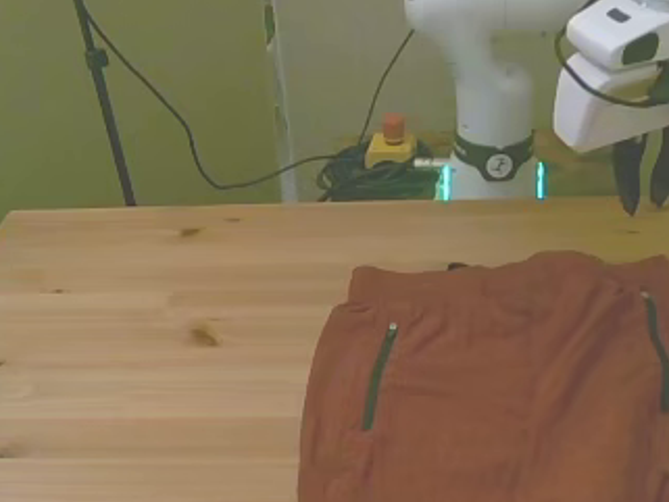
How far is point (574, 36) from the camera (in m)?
0.657
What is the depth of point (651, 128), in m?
0.717
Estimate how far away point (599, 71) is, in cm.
64.5
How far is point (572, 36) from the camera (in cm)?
65.9
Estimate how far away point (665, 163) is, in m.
0.753
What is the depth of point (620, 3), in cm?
65.5
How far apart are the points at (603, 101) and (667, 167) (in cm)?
13.1
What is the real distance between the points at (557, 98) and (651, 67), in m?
0.077
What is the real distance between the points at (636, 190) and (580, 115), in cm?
13.2
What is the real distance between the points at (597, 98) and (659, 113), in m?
0.080
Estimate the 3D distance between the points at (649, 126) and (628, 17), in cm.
10.5
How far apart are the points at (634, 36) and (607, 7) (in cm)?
4.8
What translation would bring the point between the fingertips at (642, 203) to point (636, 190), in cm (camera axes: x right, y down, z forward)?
-1.6, -0.9, -3.1
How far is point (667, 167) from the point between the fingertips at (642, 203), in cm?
4.6
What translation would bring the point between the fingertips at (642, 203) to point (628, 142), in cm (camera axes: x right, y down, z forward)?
-3.4, -4.9, -6.3
